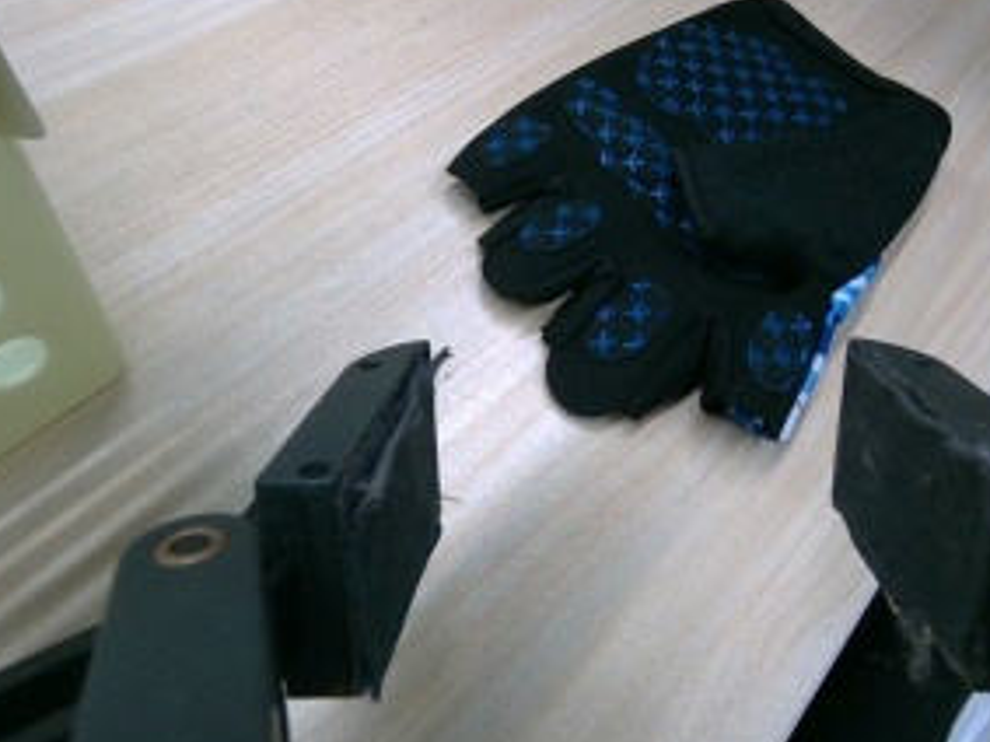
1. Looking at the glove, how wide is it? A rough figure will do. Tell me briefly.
Close to 85 mm.
